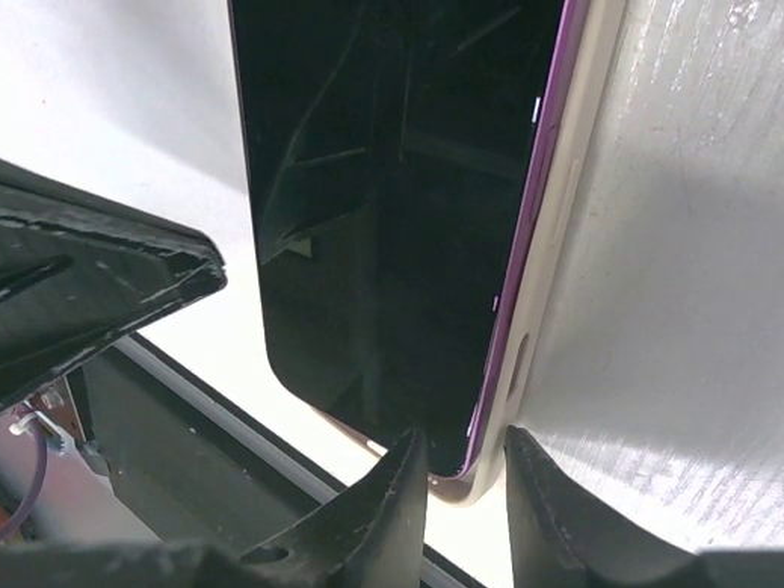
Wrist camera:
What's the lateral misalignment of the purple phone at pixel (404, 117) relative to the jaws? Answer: left by 1.2 cm
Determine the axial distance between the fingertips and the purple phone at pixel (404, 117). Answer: 2.8 cm
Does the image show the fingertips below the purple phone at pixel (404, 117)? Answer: yes
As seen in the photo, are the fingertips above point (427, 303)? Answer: no
